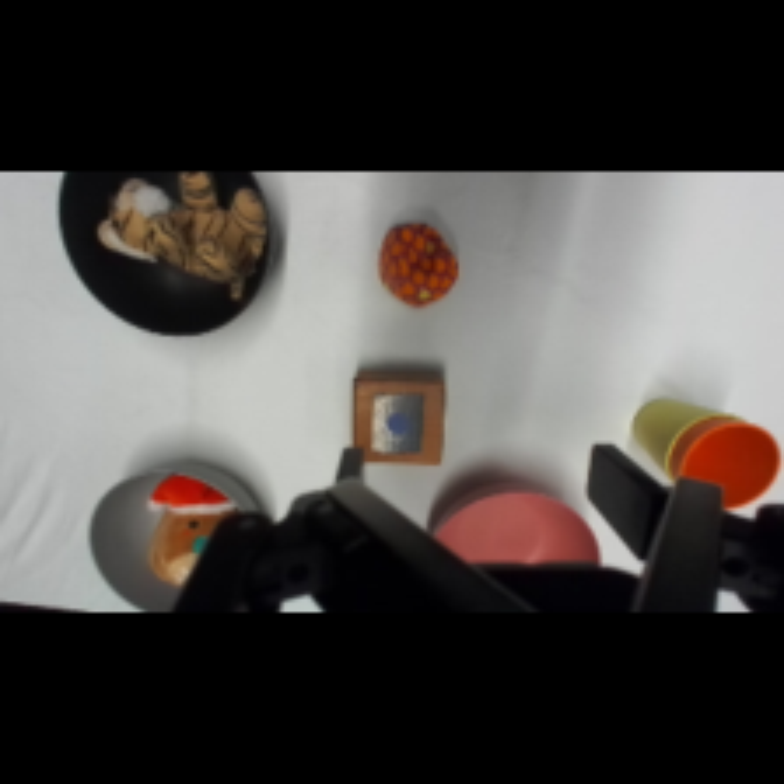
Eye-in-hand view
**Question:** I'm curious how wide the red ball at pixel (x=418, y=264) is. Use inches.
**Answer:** 2.7 in

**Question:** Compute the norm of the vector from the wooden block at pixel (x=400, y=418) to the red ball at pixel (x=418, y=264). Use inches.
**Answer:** 5.7 in

